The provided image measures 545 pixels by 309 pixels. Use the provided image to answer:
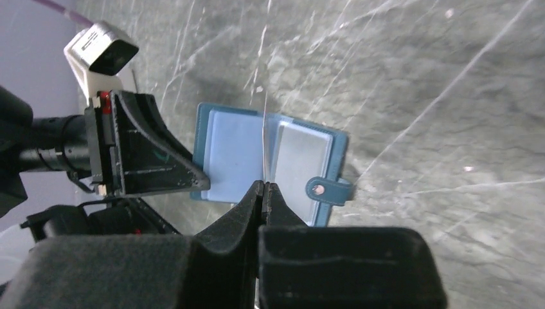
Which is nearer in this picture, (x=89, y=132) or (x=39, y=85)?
(x=89, y=132)

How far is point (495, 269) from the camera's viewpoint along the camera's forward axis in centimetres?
19.4

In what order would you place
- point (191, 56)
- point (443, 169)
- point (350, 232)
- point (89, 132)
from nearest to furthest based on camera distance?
point (350, 232), point (443, 169), point (89, 132), point (191, 56)

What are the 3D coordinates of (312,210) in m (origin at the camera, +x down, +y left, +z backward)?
(0.056, -0.034, -0.275)

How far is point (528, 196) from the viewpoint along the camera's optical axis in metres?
0.178

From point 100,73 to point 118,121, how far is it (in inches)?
2.26

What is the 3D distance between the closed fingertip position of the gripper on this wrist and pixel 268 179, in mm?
153

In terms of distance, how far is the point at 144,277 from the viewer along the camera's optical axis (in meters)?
0.031

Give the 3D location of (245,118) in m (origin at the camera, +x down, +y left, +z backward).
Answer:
(-0.034, 0.032, -0.279)

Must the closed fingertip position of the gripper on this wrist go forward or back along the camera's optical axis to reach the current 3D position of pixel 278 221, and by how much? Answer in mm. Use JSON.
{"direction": "back", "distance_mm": 60}

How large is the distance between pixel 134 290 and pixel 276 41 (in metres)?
0.278

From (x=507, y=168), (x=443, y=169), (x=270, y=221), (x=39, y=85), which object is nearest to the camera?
(x=270, y=221)

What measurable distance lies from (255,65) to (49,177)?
650 mm

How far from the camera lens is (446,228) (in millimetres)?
209

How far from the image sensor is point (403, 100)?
0.215 metres

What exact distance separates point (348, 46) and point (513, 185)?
156mm

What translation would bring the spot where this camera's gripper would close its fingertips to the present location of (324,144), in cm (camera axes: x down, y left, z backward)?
(-2.7, -4.9, -10.8)

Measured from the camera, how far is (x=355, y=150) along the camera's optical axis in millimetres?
244

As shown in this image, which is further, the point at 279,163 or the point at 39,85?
the point at 39,85

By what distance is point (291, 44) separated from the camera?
268mm

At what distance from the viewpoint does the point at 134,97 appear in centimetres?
26.9

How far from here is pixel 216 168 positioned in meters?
0.292

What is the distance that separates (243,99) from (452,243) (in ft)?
0.784

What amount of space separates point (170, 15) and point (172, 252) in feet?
1.359

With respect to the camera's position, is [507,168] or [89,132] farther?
[89,132]

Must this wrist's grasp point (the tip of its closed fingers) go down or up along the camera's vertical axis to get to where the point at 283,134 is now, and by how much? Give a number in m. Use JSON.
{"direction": "up", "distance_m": 0.038}

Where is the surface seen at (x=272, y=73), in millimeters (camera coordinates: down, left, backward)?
(-81, 5, -286)
